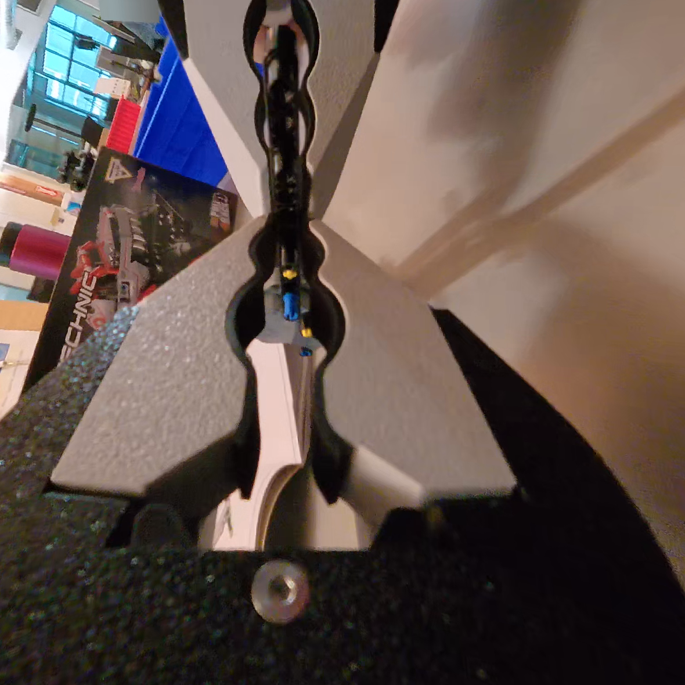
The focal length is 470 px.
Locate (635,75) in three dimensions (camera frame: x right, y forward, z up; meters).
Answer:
(0.087, 0.142, 0.082)

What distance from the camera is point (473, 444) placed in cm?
7.6

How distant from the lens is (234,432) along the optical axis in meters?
0.073

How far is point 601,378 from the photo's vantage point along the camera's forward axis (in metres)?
0.139

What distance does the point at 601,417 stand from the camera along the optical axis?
0.453 feet

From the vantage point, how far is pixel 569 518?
0.070m

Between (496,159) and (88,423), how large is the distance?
0.560 ft

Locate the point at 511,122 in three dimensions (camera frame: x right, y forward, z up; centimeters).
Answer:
(6.4, 17.9, 8.7)

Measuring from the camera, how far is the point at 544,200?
6.36 inches

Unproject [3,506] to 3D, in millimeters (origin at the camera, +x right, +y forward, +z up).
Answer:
(-45, 60, -21)

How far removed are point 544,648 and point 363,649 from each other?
0.018 metres

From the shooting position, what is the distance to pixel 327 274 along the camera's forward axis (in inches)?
4.16

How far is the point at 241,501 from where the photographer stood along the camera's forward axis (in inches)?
10.04

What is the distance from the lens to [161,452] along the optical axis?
0.226 ft
